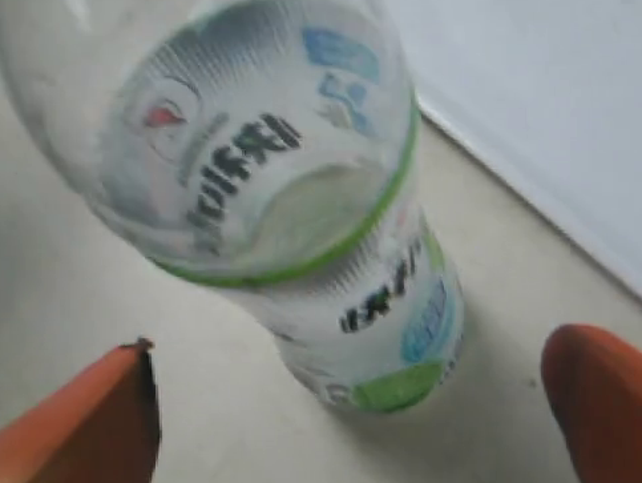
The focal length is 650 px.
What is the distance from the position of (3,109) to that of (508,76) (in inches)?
11.00

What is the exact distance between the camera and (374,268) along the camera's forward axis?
0.500 feet

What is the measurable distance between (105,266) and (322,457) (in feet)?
0.453

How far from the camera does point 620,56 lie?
29.3cm

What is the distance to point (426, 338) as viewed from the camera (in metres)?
0.210

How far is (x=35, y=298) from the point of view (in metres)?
0.317

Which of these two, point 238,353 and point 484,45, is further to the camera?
point 484,45

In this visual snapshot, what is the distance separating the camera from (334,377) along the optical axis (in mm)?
211

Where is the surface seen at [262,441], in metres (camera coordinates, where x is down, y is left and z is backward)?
(0.077, 0.022, -0.260)

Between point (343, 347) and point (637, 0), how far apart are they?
0.236 meters

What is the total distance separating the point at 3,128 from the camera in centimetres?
37.5

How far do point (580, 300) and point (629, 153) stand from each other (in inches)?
2.75

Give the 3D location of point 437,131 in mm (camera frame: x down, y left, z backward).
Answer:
(-51, -54, -300)

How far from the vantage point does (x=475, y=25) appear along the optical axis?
32.2 centimetres

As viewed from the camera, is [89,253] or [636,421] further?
[89,253]

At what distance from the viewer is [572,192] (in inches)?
10.63

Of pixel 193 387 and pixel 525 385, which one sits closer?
pixel 525 385

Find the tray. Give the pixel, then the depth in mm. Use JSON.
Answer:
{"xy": [624, 88], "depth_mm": 285}

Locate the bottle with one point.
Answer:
(291, 184)
